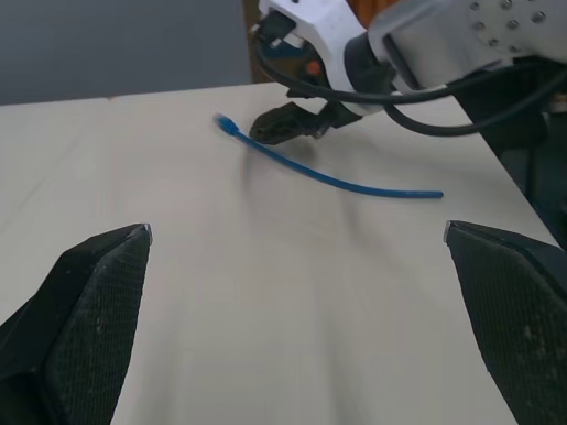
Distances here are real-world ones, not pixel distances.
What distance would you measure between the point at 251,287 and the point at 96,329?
0.208 m

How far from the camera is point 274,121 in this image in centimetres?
36.7

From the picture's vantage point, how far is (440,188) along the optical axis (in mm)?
344

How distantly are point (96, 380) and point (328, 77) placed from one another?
0.869 ft

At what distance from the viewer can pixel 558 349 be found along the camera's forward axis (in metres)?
0.067

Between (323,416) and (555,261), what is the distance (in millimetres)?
166

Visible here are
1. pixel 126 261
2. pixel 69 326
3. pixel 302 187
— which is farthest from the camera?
pixel 302 187

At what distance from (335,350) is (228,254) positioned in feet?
0.331

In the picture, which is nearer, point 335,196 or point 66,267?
point 66,267

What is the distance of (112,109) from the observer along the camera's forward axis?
0.506 metres

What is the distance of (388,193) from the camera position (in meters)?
0.339

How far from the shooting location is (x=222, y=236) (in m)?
0.314

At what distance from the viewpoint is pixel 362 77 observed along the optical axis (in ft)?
0.956

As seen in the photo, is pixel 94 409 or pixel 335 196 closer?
pixel 94 409

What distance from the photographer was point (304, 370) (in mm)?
229

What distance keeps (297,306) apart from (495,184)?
19.6cm

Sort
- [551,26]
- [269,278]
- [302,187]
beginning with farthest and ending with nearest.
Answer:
[302,187] > [269,278] > [551,26]

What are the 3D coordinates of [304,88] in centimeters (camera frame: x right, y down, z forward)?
(1.4, -8.2, 28.4)

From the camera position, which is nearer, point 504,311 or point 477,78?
point 504,311

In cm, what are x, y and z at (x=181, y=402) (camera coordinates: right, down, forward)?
(-5.1, 9.5, 21.6)

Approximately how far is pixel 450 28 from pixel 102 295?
0.250 m

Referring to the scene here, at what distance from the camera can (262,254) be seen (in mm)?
298

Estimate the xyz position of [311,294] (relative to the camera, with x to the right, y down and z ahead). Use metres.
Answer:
(0.017, 0.050, 0.269)
